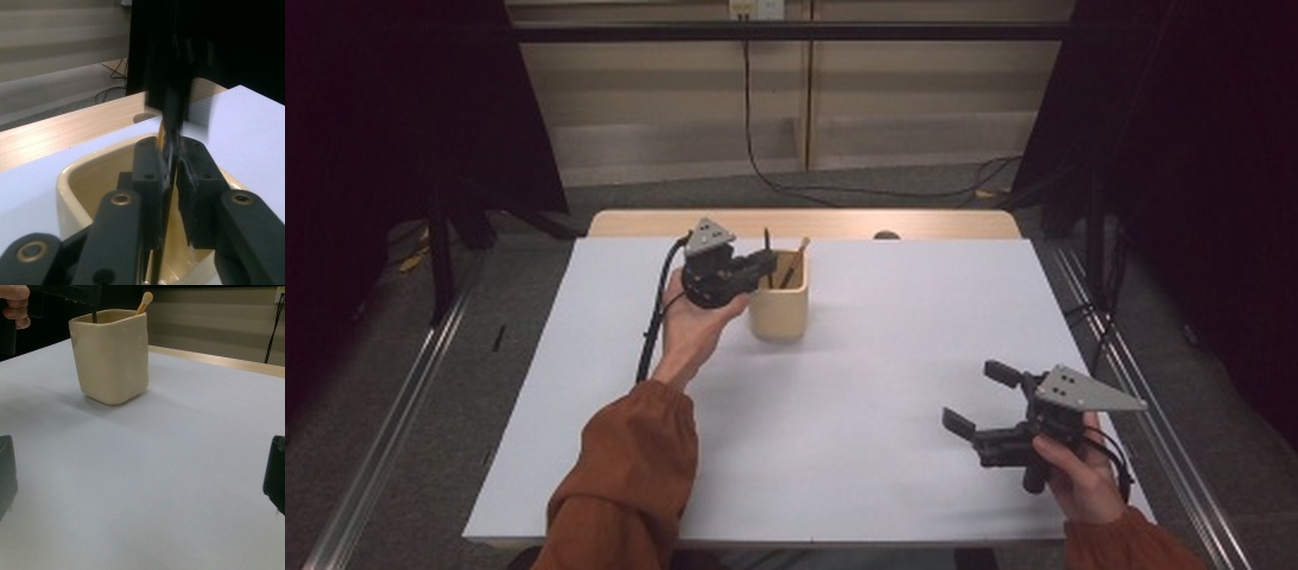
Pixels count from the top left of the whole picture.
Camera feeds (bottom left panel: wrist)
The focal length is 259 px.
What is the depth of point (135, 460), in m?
0.26
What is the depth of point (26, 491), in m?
0.24
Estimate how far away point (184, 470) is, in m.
0.24
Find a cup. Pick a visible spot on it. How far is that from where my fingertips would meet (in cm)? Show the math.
Where the fingertips would meet: at (136, 446), depth: about 11.2 cm
Cup: at (111, 356), depth: about 31.3 cm
Ahead = object depth - fingertip depth = 31.3 - 11.2 = 20.1 cm
Right of the fingertips: about -1.4 cm
Down from the fingertips: about -9.4 cm
Straight-line distance = sqrt(ahead^2 + right^2 + down^2) = sqrt(20.1^2 + (-1.4)^2 + (-9.4)^2) = 22.2 cm
